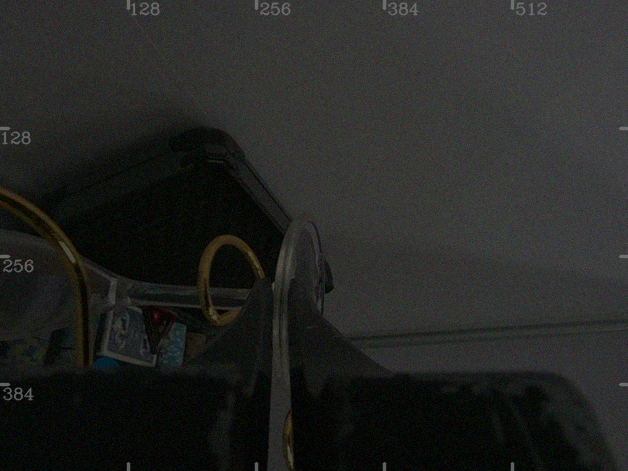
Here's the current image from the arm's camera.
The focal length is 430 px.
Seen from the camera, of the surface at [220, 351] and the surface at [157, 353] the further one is the surface at [157, 353].
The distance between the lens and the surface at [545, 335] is 81 centimeters.
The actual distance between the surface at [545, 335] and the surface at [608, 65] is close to 60 centimeters.
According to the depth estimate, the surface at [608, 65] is 34 centimeters from the camera.
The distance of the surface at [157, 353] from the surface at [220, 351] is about 49 centimeters.
